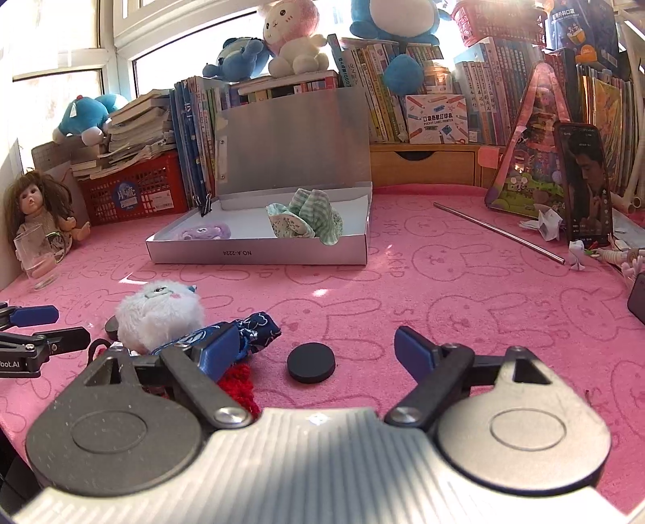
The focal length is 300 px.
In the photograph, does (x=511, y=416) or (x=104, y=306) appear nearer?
(x=511, y=416)

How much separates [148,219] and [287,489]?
0.723 meters

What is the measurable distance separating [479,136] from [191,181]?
606 mm

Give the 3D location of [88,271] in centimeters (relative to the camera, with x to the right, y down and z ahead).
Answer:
(-39.0, 2.5, 39.9)

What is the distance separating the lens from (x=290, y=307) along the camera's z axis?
0.869 feet

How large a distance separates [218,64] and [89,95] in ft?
1.746

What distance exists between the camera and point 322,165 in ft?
1.734

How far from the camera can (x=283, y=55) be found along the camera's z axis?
1.796 ft

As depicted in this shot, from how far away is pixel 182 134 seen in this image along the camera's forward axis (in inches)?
22.27

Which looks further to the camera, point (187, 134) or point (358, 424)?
point (187, 134)

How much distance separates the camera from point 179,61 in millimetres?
706

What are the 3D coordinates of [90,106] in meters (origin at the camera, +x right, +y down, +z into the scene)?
(-0.581, -0.383, 0.528)

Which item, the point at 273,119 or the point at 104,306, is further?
the point at 273,119

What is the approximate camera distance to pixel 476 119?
0.471 meters

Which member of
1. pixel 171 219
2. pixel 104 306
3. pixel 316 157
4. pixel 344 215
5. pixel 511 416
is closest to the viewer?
pixel 511 416

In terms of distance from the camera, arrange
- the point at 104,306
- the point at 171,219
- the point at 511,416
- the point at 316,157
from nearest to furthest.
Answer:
the point at 511,416 < the point at 104,306 < the point at 316,157 < the point at 171,219

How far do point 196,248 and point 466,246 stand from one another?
327mm

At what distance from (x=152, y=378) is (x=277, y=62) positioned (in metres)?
0.648

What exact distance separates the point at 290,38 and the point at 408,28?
256 mm

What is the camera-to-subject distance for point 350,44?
50.2cm

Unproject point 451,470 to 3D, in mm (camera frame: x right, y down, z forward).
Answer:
(23, 37, 38)

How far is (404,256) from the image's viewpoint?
0.324m

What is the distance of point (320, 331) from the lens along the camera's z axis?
0.232 m
